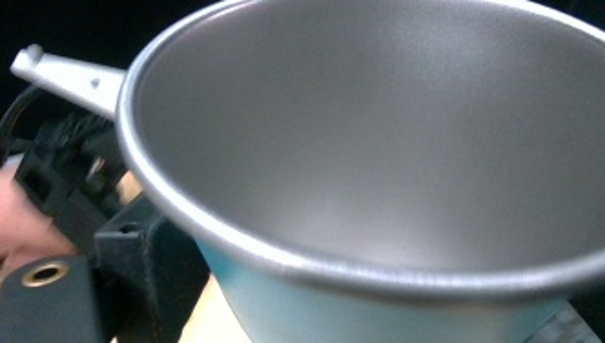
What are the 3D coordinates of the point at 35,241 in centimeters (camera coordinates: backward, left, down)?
(-26.3, 16.8, 4.4)

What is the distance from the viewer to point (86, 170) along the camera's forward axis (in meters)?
0.25

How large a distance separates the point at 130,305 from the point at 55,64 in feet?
0.71

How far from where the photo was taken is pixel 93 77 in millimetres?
246

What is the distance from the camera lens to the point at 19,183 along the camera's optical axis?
0.787ft

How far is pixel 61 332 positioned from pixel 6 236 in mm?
256

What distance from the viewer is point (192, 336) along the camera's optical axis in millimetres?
259

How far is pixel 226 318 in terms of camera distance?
266mm

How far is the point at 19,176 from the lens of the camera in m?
0.24

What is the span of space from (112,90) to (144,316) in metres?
0.21

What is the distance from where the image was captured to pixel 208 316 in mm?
268

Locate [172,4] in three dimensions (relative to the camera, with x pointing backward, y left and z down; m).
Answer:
(-0.518, 0.167, -0.216)

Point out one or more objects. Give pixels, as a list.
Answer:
- cup (403,152)

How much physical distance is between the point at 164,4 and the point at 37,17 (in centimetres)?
13.8

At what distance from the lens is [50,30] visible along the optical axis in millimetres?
465
